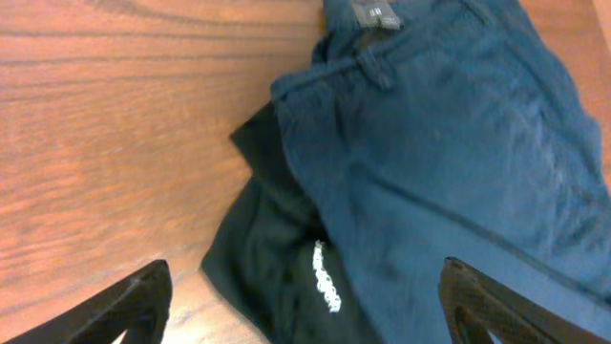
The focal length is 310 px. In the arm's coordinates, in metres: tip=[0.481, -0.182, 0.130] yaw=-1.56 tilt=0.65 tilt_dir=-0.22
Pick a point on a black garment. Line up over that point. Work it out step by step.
Black garment: at (267, 258)
Where the gripper would land: (272, 256)
Gap right in the picture ~ -0.004 m
Gap up in the picture ~ -0.001 m
Picture right, in the arm's axes = (cos(yaw), sin(yaw)) = (cos(-1.56), sin(-1.56)) = (0.011, -1.000)
Picture up, in the arm's axes = (-sin(yaw), cos(yaw)) = (1.000, 0.011)
Move = gap right * picture right + gap up * picture up = -0.004 * (0.011, -1.000) + (-0.001) * (1.000, 0.011) = (-0.001, 0.004) m
New position = tip + move = (0.481, -0.182) + (-0.001, 0.004) = (0.480, -0.178) m
Length of the move = sqrt((-0.001)**2 + 0.004**2) = 0.004 m
Lined up before the move (within 0.02 m)? 0.004 < 0.02, so yes
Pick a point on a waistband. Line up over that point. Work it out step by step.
Waistband: at (333, 71)
Where the gripper would land: (272, 256)
Gap right in the picture ~ 0.035 m
Gap up in the picture ~ 0.125 m
Picture right, in the arm's axes = (cos(yaw), sin(yaw)) = (cos(-1.56), sin(-1.56)) = (0.011, -1.000)
Picture up, in the arm's axes = (-sin(yaw), cos(yaw)) = (1.000, 0.011)
Move = gap right * picture right + gap up * picture up = 0.035 * (0.011, -1.000) + 0.125 * (1.000, 0.011) = (0.125, -0.034) m
New position = tip + move = (0.481, -0.182) + (0.125, -0.034) = (0.606, -0.216) m
Length of the move = sqrt(0.125**2 + (-0.034)**2) = 0.130 m
Lined up before the move (within 0.02 m)? 0.130 >= 0.02, so no
